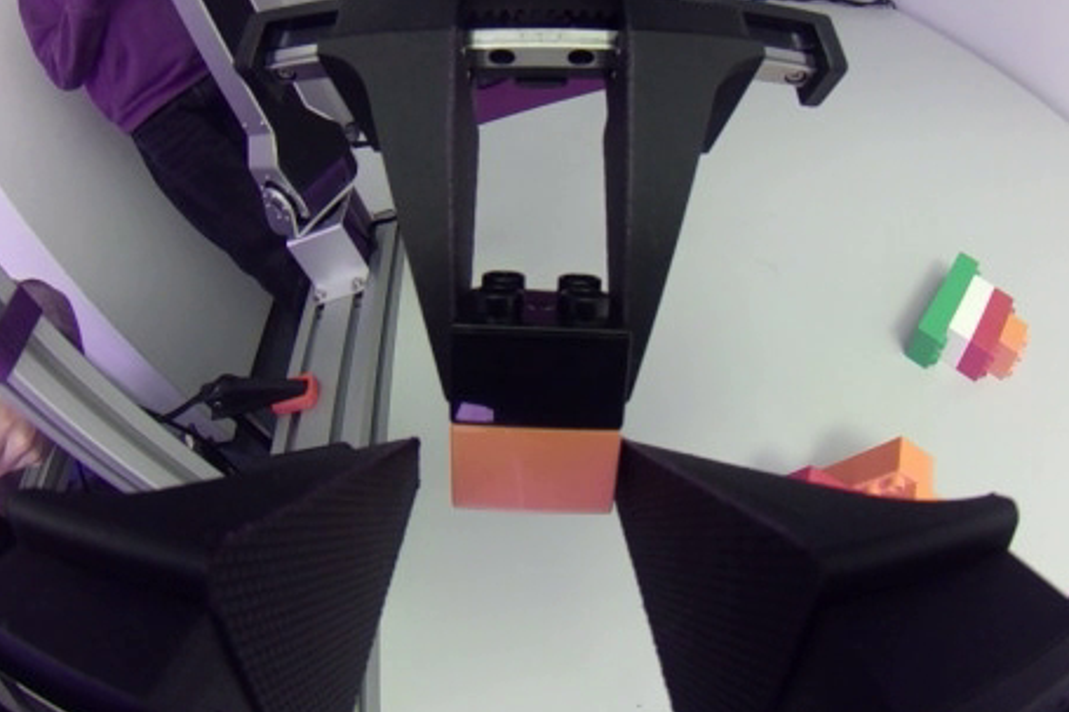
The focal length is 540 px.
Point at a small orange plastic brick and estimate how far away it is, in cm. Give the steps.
Pixel: (529, 468)
Opposite edges: (452, 465), (617, 473)
Span in pixels = sqrt((617 - 452)**2 + (473 - 465)**2) = 165 px
Real span ~ 3.1 cm
Depth = focal length * real span / span in pixels = 540 * 3.1 / 165 = 10.1 cm
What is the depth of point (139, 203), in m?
1.213
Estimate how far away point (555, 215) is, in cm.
50.6
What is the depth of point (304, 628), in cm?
6.3
